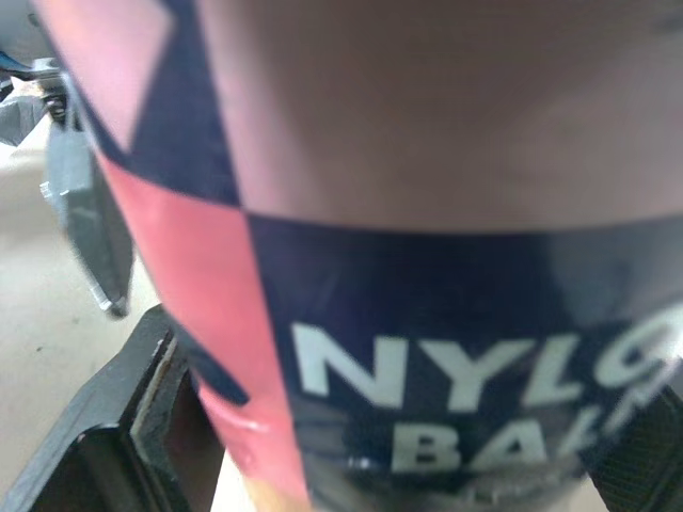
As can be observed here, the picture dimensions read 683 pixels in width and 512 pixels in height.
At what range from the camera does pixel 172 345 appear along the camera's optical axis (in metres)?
0.066

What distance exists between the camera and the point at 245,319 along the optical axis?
0.162 feet

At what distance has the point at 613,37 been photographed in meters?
0.032

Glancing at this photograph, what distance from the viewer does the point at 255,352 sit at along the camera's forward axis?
2.01 inches

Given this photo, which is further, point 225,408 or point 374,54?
point 225,408

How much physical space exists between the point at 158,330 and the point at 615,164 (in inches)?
2.55

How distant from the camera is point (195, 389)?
65mm

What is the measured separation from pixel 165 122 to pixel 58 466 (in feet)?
0.143

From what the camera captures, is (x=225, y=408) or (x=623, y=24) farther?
(x=225, y=408)

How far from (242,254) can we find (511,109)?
0.029 m

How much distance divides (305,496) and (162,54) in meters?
0.062

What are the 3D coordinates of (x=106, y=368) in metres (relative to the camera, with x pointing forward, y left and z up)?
(0.061, 0.035, -0.016)

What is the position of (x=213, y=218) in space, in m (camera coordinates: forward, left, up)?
(0.044, 0.013, 0.004)

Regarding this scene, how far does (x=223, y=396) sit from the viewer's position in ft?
0.193

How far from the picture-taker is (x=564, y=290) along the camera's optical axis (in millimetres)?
43

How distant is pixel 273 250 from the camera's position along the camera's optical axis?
43mm

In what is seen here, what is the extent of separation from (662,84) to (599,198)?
1.0 centimetres

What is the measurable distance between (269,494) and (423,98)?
64 mm

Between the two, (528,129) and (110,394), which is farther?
(110,394)

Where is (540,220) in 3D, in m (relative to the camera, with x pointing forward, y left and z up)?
(0.039, -0.019, 0.003)

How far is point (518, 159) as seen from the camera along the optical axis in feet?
0.120
